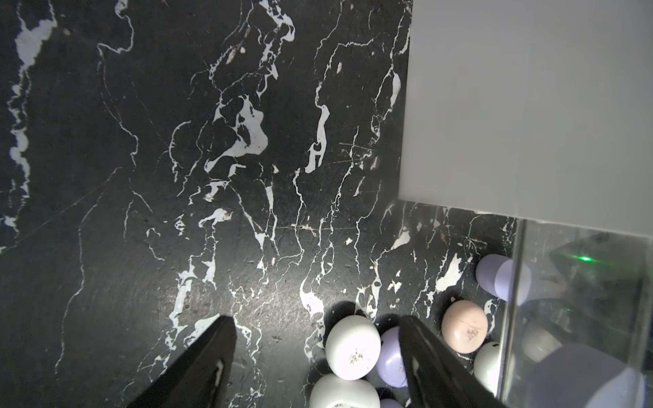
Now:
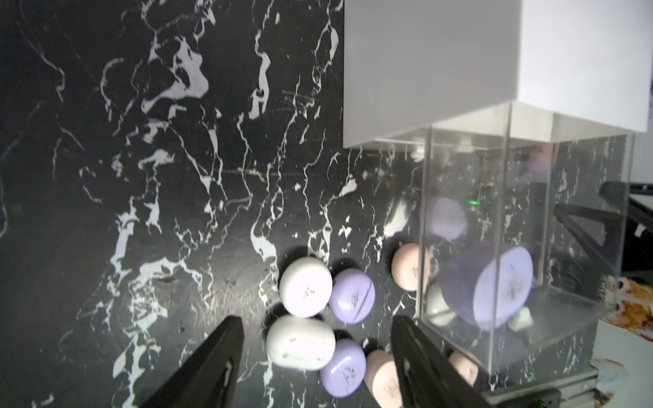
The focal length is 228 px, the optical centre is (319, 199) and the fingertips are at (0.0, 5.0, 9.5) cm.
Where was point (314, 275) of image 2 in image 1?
[363, 339]
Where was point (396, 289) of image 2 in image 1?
[446, 349]
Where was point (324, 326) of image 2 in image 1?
[369, 388]
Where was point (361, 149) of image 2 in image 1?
[416, 200]
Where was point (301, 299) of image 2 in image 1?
[349, 364]
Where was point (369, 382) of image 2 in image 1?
out of view
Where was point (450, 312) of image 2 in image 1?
out of view
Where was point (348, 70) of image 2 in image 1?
[409, 118]
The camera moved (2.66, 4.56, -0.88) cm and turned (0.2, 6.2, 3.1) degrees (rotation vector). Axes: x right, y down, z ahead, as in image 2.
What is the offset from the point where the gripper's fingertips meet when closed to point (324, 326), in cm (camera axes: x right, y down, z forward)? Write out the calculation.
Match in image 1: (369, 388)
Lens distortion: small
Corrected for the turn = (369, 388) rotated by (-0.2, -6.2, -3.1) degrees = (354, 383)
Parallax in y = 383 - 326 = 57 px
Pixels from centre = 383 - 199 = 184 px
Depth = (focal length * move down - pixels from centre * move ahead) / parallax = (228 * 4.56 - 184 * (-0.88)) / 57 = (1039.68 - (-161.92)) / 57 = 1201.6 / 57 = 21.1 cm
Right of the camera: about 0.4 cm
Down from the camera: about 10.9 cm
From the fingertips = (right, down, depth) - fingertips = (0.4, 10.9, 21.1) - (0.0, 5.0, 9.5) = (0.4, 5.9, 11.6) cm
Would closing now pinch that exact spot? no
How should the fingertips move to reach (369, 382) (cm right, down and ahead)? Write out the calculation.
Match in image 1: out of view, so can't triangulate
Depth by eye: about 24.2 cm
Right of the camera: about 5.3 cm
Down from the camera: about 18.2 cm
From the fingertips = (right, down, depth) - fingertips = (5.3, 18.2, 24.2) - (0.0, 5.0, 9.5) = (5.3, 13.2, 14.7) cm
Would closing now pinch that exact spot? no
